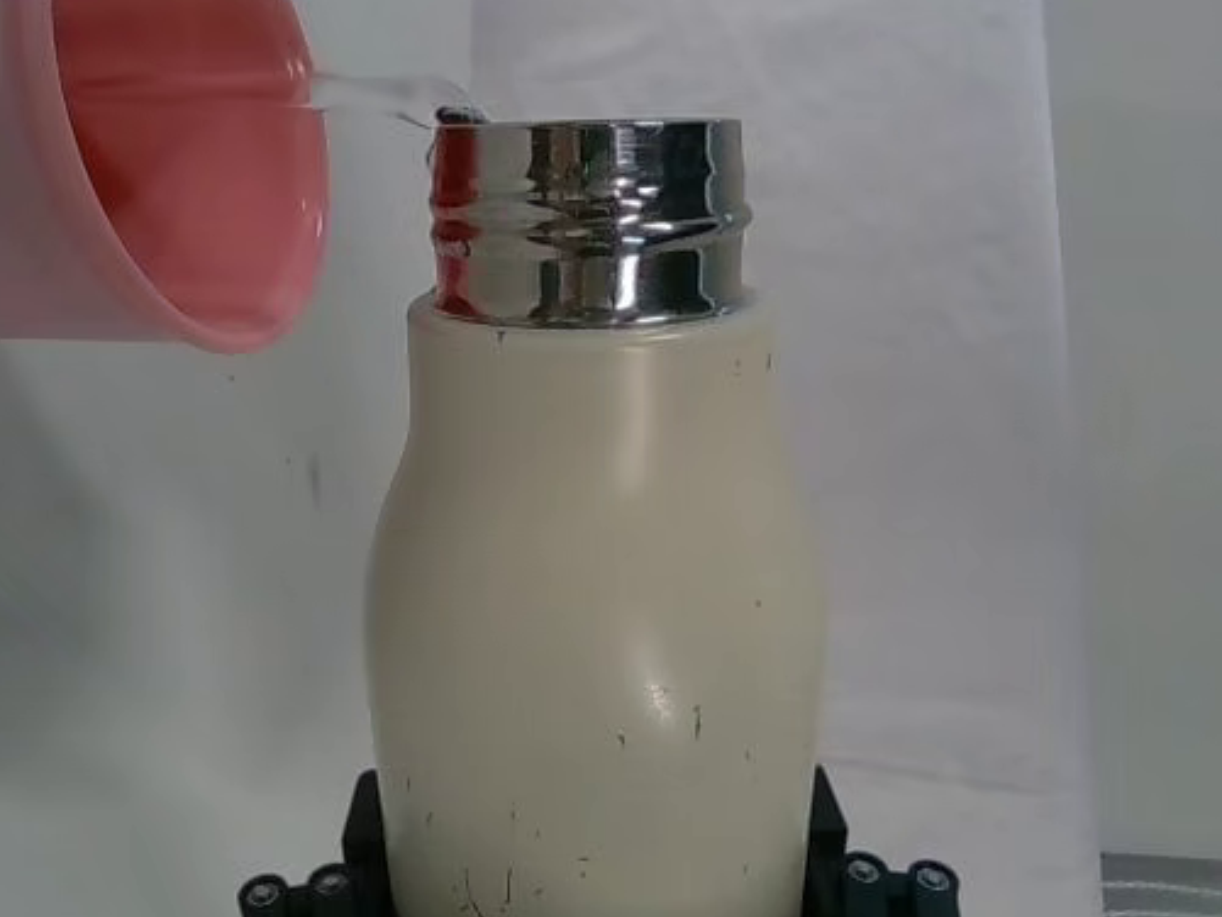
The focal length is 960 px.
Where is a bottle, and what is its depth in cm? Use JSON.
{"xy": [598, 610], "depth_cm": 11.5}
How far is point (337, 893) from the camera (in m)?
0.145
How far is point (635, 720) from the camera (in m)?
0.118
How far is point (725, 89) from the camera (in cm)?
54.1
